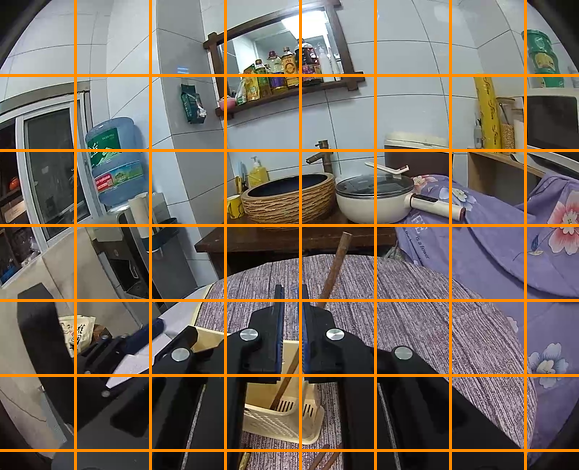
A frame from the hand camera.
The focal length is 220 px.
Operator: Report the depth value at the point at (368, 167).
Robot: About 1004 millimetres.
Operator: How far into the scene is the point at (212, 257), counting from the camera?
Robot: I'd estimate 1001 millimetres.
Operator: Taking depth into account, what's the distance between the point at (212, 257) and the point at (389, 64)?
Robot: 1256 millimetres or so.
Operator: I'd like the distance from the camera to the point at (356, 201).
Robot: Roughly 659 millimetres.
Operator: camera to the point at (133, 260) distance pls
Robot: 768 millimetres or so.
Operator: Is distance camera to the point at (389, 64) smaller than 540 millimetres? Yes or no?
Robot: No
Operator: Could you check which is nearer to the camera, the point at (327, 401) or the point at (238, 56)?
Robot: The nearer one is the point at (327, 401).
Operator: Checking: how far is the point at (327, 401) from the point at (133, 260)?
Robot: Around 893 millimetres, point to point.
